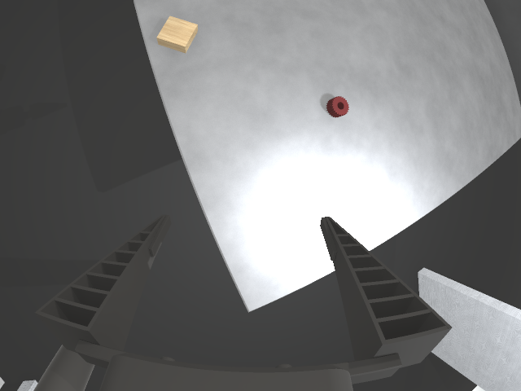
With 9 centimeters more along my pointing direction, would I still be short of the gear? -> Yes
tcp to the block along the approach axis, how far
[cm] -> 16.4 centimeters
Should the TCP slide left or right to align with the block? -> Left
